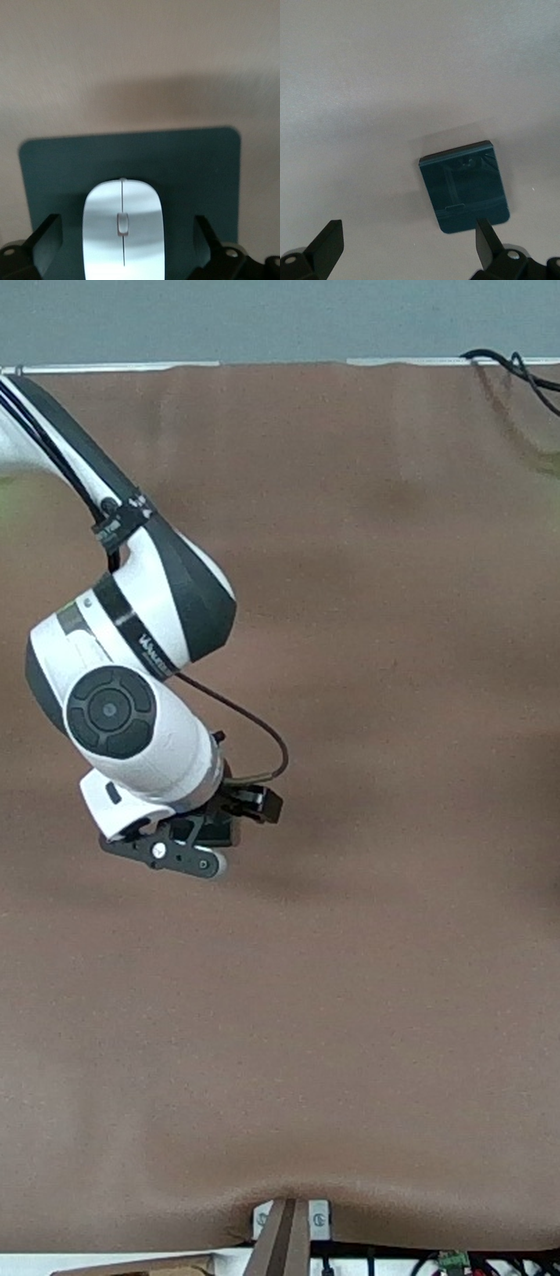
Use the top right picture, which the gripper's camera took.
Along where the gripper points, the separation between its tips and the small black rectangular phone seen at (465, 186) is 51 mm.
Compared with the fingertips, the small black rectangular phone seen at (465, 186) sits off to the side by 51 mm right.
